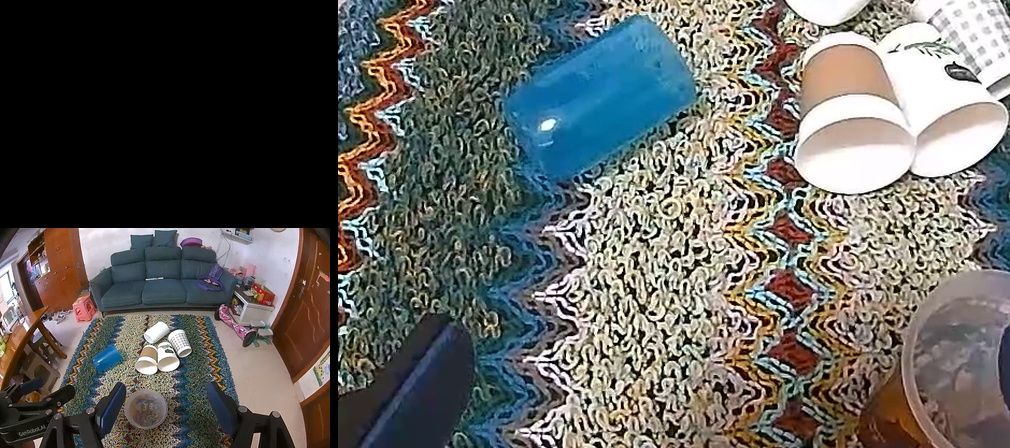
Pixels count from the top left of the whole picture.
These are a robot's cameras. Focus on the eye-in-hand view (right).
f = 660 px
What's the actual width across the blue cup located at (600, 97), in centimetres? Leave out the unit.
6.6
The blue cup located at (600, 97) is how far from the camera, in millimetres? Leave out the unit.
362
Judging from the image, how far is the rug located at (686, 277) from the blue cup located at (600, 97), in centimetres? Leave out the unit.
11.1
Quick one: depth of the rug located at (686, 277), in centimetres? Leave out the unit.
36.1
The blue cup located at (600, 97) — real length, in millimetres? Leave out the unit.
105
